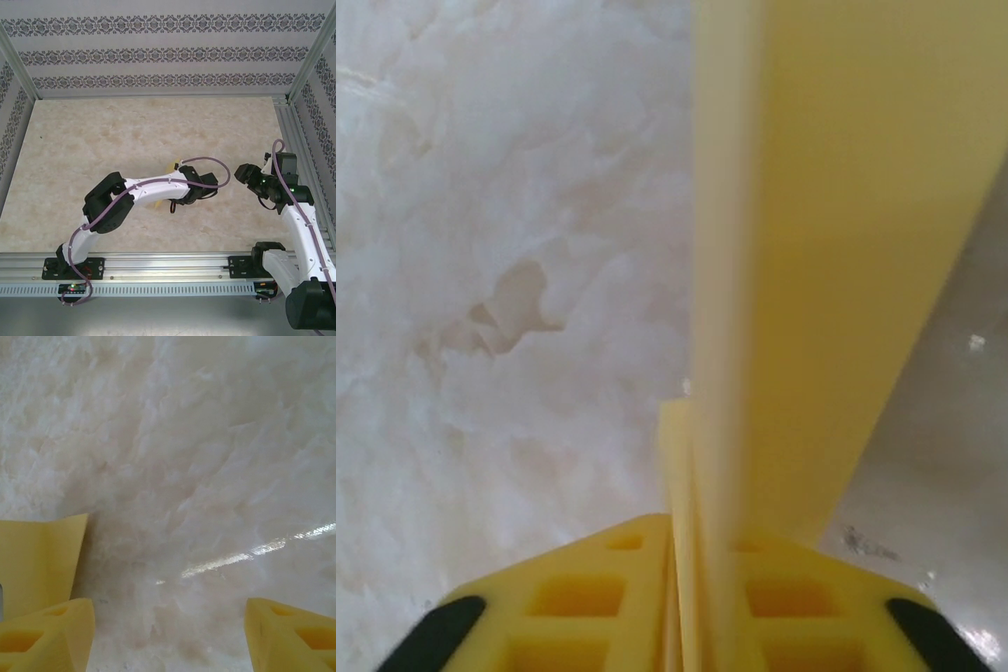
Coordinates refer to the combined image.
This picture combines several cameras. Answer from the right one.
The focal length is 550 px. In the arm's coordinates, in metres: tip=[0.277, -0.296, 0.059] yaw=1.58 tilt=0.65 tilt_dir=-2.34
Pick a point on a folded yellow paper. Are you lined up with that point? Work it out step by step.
Folded yellow paper: pixel (859, 210)
Spot straight below the gripper: (774, 479)
Error right in the picture ≈ 0.020 m
Error up in the picture ≈ 0.063 m
Picture right, in the arm's axes = (cos(yaw), sin(yaw)) = (cos(1.58), sin(1.58)) = (-0.009, 1.000)
Picture up, in the arm's axes = (-sin(yaw), cos(yaw)) = (-1.000, -0.009)
Move = error right · picture right + error up · picture up = 0.020 · (-0.009, 1.000) + 0.063 · (-1.000, -0.009) = (-0.063, 0.019) m
Target = tip + move = (0.277, -0.296) + (-0.063, 0.019) = (0.214, -0.277) m
Distance to move = √((-0.063)² + 0.019²) = 0.066 m
Lined up (within 0.02 m)? 0.066 ≥ 0.02, so no
